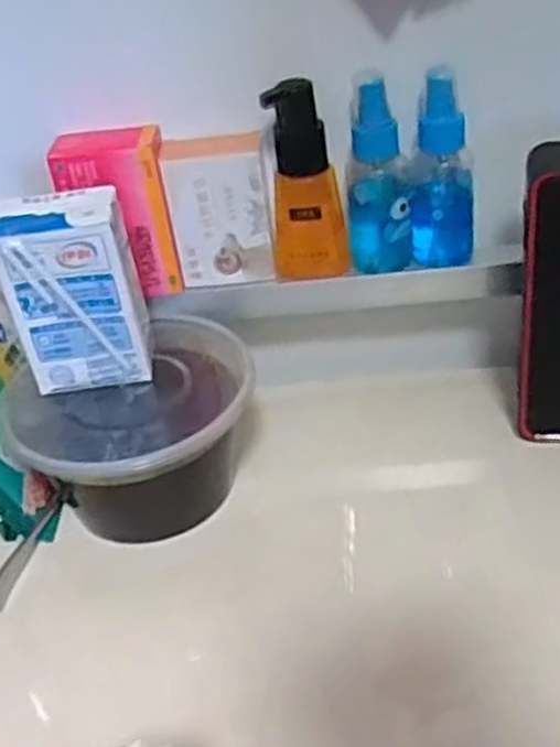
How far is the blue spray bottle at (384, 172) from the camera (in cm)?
53.2
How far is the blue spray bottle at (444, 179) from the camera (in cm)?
53.8
